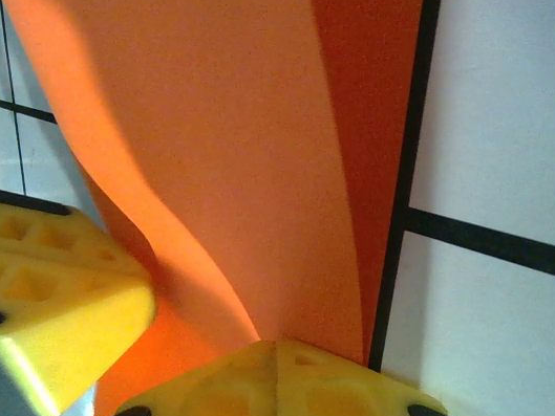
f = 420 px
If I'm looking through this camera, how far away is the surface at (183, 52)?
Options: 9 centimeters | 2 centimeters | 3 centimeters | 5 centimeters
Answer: 9 centimeters
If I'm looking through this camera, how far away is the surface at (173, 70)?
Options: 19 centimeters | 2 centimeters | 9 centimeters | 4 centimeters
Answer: 9 centimeters
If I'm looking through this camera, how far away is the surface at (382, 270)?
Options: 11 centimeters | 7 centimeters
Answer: 7 centimeters
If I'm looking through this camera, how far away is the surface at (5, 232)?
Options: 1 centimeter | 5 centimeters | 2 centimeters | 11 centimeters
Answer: 11 centimeters
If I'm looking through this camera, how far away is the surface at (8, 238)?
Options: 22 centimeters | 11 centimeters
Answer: 11 centimeters
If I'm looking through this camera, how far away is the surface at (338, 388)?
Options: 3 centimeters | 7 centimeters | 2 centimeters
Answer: 7 centimeters
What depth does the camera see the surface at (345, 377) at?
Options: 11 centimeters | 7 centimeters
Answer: 7 centimeters
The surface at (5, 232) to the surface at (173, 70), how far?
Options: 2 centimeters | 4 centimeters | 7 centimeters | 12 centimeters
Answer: 7 centimeters
